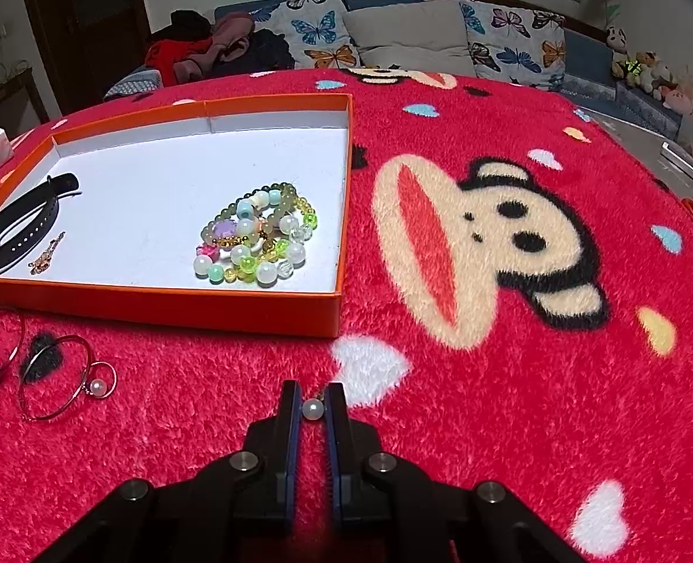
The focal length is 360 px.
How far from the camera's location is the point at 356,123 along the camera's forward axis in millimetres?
270

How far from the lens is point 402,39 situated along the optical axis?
1379 mm

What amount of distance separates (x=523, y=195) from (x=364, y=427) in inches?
7.24

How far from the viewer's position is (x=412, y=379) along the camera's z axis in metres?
0.133

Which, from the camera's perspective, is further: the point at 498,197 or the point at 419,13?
the point at 419,13

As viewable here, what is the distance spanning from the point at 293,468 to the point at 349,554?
0.044m

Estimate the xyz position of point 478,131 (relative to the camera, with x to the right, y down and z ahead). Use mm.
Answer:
(113, -125, 265)

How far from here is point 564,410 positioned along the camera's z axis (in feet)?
0.386

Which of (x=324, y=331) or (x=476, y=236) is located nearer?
(x=324, y=331)

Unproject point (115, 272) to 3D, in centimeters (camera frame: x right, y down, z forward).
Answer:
(-12.5, -0.6, 16.5)

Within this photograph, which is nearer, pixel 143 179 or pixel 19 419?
pixel 19 419

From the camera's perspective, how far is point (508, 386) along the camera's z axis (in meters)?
0.129

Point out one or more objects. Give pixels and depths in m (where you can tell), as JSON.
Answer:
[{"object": "single pearl", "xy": [313, 409], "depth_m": 0.123}, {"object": "sofa", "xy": [592, 54]}]

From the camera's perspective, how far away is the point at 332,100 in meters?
0.246

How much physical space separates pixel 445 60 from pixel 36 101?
2.635m

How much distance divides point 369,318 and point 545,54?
195.2cm

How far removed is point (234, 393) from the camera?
0.422ft

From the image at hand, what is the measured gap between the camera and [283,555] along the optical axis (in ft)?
0.288
